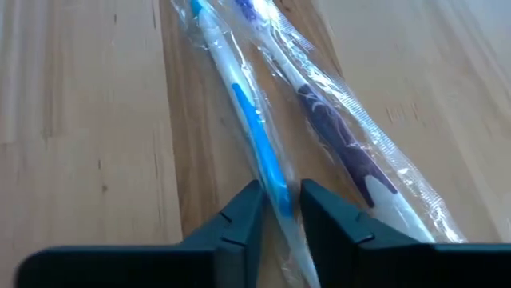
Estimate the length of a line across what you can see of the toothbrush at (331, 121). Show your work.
Actual size: about 1.3 cm
Opposite edges: (316, 132), (340, 116)
Size in the image = sqrt((340 - 316)^2 + (132 - 116)^2) = 29 px
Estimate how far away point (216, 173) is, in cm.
10.8
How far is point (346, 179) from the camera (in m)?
0.106
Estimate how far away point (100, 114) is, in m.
0.114
